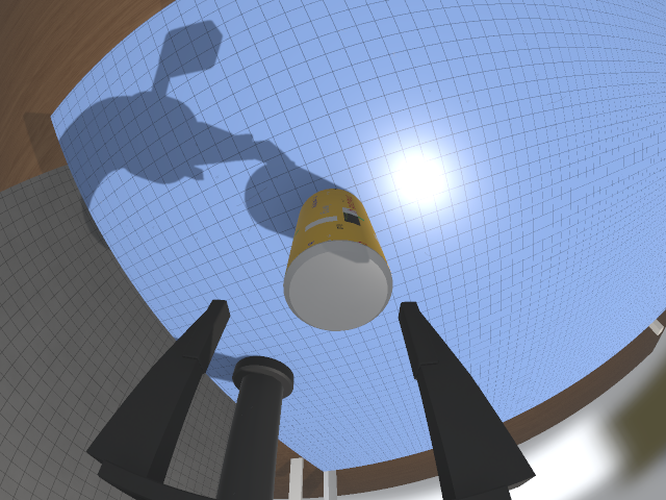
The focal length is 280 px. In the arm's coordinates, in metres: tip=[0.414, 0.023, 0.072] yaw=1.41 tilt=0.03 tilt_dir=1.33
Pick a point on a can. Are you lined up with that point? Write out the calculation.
Can: pixel (336, 265)
Spot straight below the gripper: (314, 268)
Error right in the image ≈ 0.013 m
Error up in the image ≈ 0.002 m
Image right, in the arm's axes = (cos(yaw), sin(yaw)) = (cos(1.41), sin(1.41)) = (0.160, 0.987)
Image up, in the arm's axes = (-sin(yaw), cos(yaw)) = (-0.987, 0.160)
Move = error right * image right + error up * image up = 0.013 * (0.160, 0.987) + 0.002 * (-0.987, 0.160) = (0.000, 0.013) m
New position = tip + move = (0.414, 0.023) + (0.000, 0.013) = (0.414, 0.036) m
Length of the move = sqrt(0.000^2 + 0.013^2) = 0.013 m
Lined up (within 0.02 m)? 0.013 < 0.02, so yes
